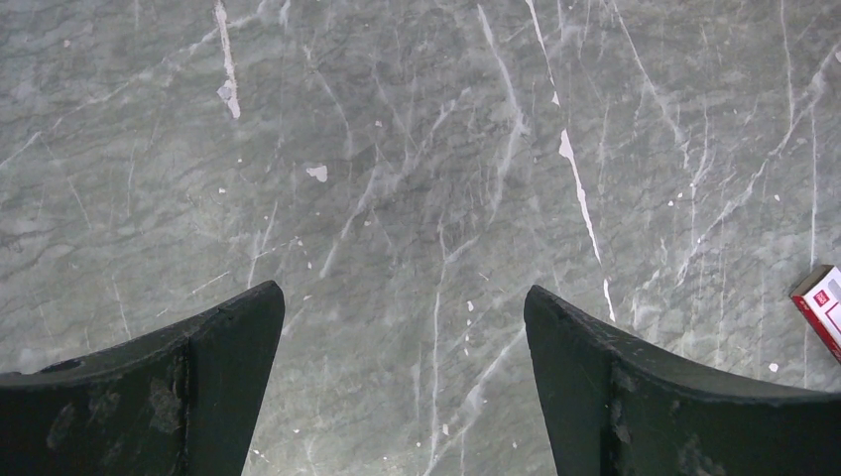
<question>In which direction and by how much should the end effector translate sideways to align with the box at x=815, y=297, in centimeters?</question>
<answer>30.0 cm to the right</answer>
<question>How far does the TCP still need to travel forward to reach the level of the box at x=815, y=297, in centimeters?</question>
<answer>8.9 cm</answer>
